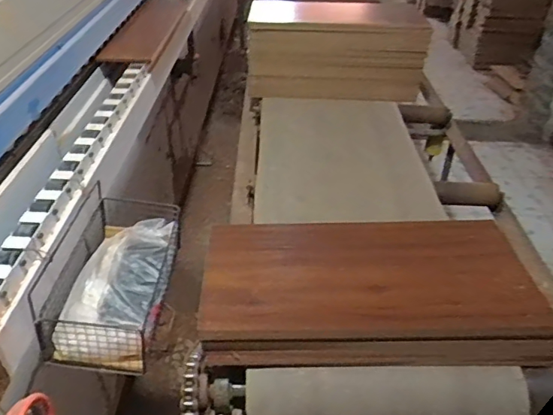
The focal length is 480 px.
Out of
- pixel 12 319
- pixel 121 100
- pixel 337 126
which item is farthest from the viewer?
pixel 337 126

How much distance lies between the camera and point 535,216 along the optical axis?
2.328 m

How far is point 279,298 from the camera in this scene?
719 mm

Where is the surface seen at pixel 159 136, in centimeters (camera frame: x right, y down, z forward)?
(-41.2, -25.0, 168.5)

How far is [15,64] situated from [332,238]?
0.600 metres

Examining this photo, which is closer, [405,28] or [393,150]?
[393,150]

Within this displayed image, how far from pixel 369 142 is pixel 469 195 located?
282 mm

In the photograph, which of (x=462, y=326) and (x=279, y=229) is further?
(x=279, y=229)

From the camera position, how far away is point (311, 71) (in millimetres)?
1566

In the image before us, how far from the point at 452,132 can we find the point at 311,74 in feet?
1.593

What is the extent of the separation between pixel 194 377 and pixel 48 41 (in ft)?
2.087

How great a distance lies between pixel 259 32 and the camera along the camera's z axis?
147.5 cm

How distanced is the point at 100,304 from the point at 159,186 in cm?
110.3

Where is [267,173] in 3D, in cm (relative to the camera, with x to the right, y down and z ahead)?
(-2.3, -8.1, 114.2)

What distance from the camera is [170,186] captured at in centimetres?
186.7

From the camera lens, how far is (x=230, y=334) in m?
0.675

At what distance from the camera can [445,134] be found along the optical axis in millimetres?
1556

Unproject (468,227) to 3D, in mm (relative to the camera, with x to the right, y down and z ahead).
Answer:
(330, 34, 846)

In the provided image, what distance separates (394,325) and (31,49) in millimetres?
736

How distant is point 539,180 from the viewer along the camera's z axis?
264.0cm

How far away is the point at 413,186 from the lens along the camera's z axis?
1177 millimetres

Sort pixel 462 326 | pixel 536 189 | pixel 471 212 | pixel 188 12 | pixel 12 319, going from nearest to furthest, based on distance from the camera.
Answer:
pixel 12 319
pixel 462 326
pixel 471 212
pixel 188 12
pixel 536 189
